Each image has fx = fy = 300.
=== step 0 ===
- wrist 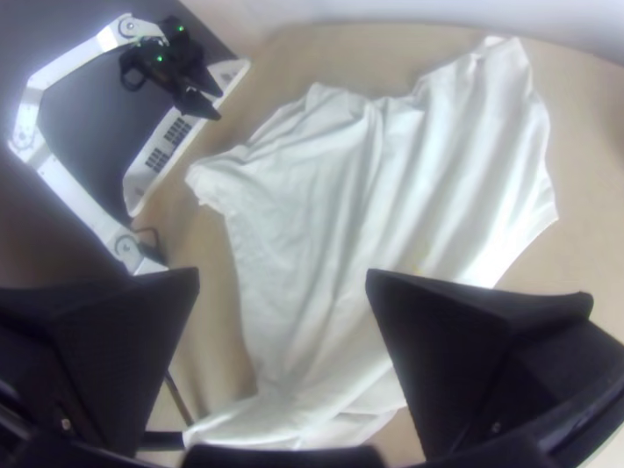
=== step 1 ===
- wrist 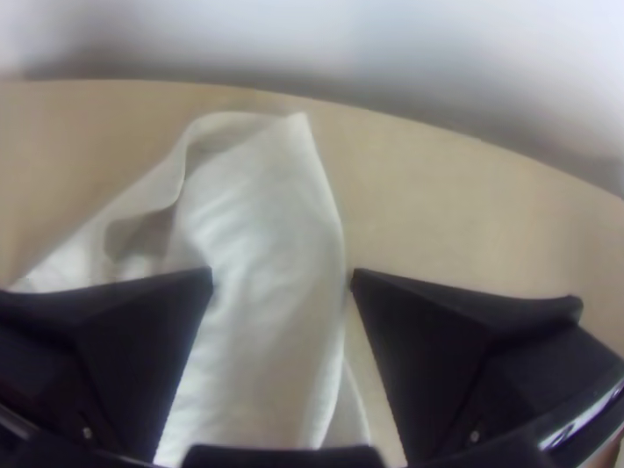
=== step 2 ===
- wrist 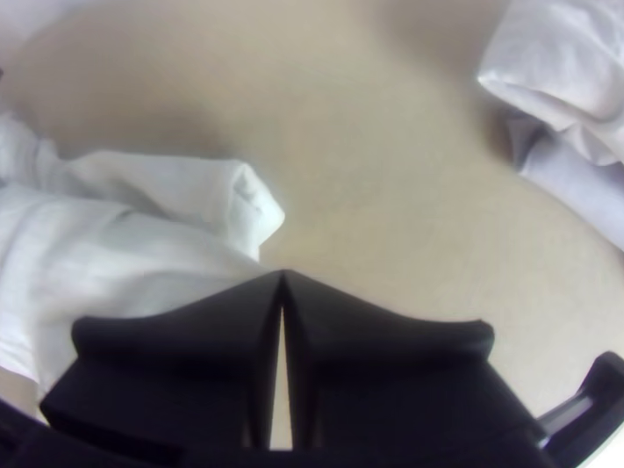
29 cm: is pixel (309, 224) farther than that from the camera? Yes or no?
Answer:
no
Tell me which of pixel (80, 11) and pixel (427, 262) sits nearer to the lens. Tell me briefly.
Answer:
Pixel (427, 262), it seems.
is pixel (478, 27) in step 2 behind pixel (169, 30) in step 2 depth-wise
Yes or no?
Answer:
no
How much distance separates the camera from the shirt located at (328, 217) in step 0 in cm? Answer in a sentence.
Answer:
I'd say 38.4 cm.
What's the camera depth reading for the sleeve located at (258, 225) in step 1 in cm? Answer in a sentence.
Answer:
It's about 11.6 cm away.
